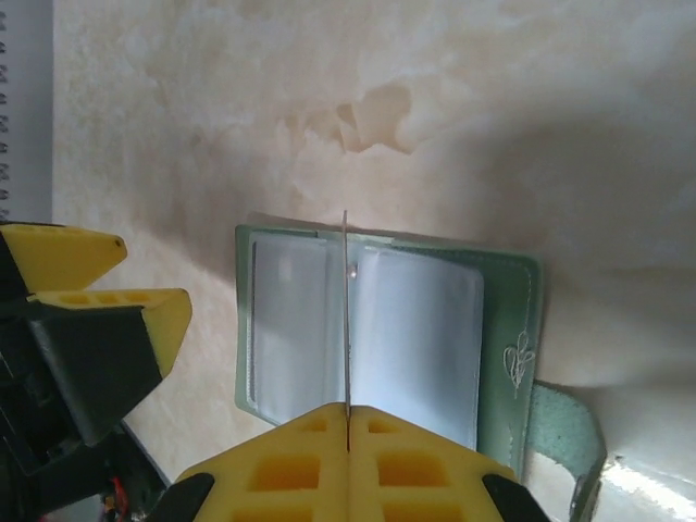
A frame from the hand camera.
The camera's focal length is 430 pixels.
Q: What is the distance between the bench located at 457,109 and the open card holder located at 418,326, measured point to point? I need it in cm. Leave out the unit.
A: 8.0
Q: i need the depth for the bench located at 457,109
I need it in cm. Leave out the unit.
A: 14.8
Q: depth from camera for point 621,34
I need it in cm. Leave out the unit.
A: 11.4
